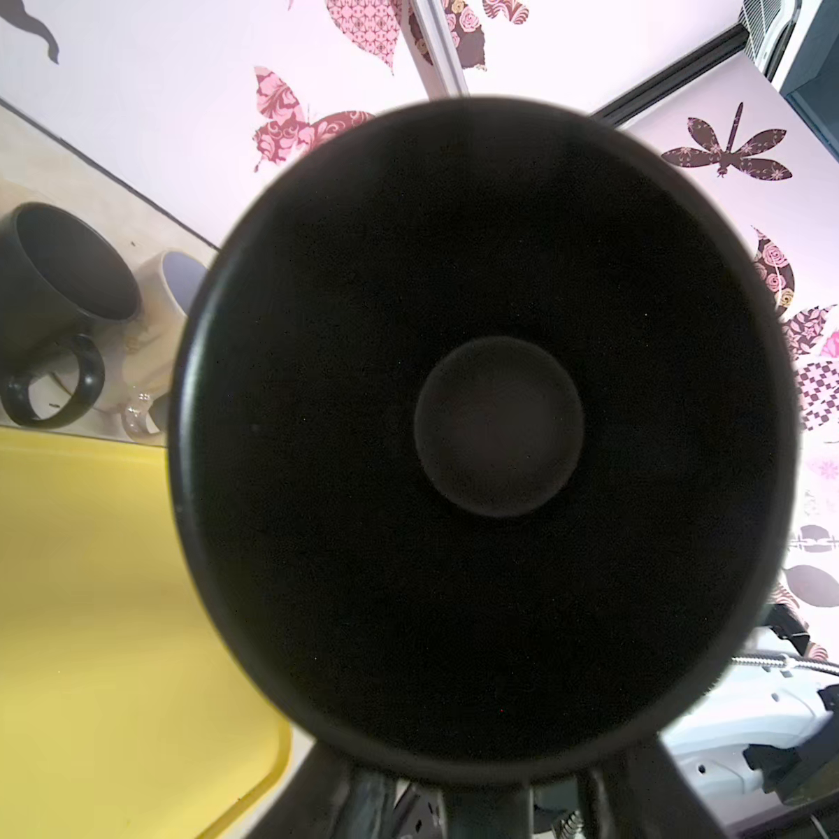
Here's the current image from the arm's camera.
Q: If the gripper closed right now aiming at the black mug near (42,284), on which side of the black mug, from the camera's view, would the gripper close, right or left?
1: left
2: right
A: 2
Q: If the gripper moved right, as seen from its wrist camera, would that carry it toward the black mug?
1: no
2: yes
A: 1
Q: Which way should a virtual pan shift the view, left or right, so that the yellow tray near (29,694) drifts toward the centre?
1: right
2: left
A: 2
